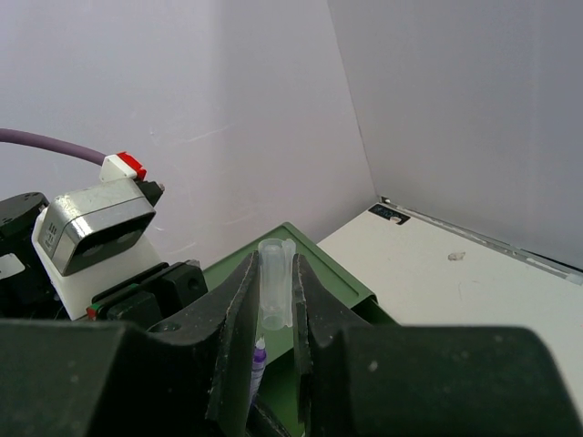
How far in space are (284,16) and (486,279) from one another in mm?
592

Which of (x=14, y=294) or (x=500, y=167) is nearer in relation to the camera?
(x=14, y=294)

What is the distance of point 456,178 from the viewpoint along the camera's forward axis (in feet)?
2.220

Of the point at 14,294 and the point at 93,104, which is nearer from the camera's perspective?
the point at 14,294

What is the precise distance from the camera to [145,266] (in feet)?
0.690

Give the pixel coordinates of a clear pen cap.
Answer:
[276,282]

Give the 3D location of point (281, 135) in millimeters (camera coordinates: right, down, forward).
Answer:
(-22, -183, 739)

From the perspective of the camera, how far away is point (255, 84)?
0.677 meters

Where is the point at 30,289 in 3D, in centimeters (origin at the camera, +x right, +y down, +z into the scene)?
(-16.0, 4.1, 21.6)

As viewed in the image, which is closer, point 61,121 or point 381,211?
point 61,121

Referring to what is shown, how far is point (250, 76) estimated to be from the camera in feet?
2.195

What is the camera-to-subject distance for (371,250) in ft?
2.444

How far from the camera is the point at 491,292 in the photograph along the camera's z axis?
1.858 feet

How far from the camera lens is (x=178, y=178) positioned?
2.189ft

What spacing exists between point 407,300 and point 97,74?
24.53 inches

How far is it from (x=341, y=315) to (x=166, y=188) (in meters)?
0.634

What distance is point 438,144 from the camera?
66.7cm

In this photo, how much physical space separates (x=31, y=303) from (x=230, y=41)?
55.7cm
